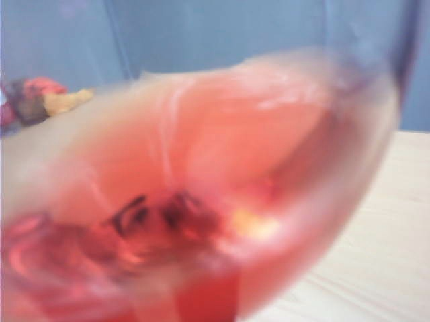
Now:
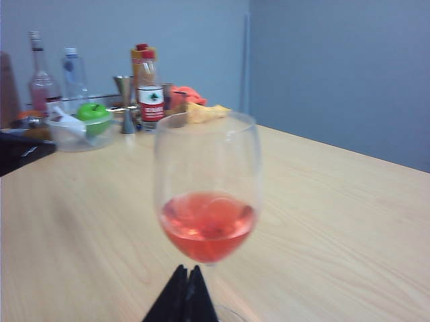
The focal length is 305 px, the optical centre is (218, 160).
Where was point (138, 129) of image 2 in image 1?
out of view
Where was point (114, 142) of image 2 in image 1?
out of view
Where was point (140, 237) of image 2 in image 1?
out of view
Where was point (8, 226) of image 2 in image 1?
out of view
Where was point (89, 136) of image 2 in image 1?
out of view
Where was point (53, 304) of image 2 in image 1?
out of view
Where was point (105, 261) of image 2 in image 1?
out of view
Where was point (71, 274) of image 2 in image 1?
out of view
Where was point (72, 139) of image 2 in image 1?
out of view
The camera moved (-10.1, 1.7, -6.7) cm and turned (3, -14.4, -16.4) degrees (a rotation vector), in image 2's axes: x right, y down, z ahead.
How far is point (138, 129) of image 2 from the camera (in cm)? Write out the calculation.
In image 1: out of view, so can't triangulate
Estimated depth ≈ 94.9 cm
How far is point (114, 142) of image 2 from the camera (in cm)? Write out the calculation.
In image 1: out of view, so can't triangulate
Estimated depth ≈ 85.8 cm
